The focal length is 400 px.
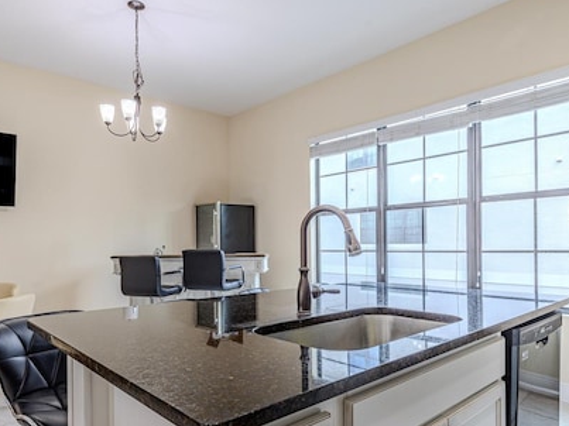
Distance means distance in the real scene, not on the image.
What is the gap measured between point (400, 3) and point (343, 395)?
314cm

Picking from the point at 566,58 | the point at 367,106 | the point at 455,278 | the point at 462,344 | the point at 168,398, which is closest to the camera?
the point at 168,398

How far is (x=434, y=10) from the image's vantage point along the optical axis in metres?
3.28

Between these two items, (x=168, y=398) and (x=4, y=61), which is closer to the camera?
(x=168, y=398)

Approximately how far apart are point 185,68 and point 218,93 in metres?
0.74

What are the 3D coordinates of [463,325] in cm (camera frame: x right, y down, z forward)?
(54, 34, 121)

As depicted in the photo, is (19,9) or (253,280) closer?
(19,9)

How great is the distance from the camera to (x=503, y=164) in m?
3.25

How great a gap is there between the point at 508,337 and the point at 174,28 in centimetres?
331

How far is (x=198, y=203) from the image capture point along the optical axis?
5.38 metres

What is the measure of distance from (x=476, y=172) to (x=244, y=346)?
2.99 metres

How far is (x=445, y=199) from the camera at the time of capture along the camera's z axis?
3.57 meters

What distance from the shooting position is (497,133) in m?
3.30

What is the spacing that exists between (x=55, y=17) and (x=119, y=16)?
1.64 ft

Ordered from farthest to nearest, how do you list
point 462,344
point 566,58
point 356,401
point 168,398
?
point 566,58 → point 462,344 → point 356,401 → point 168,398

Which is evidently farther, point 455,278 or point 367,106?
point 367,106

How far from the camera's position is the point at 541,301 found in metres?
1.69

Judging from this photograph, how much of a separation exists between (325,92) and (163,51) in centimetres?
173

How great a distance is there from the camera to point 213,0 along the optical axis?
307 centimetres

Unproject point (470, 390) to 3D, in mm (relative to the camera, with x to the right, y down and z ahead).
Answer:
(541, 517, 1157)

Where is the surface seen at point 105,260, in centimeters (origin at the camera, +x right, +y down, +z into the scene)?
(-202, 54, 446)

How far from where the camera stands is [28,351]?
164 centimetres

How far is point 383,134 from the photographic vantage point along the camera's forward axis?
397 cm
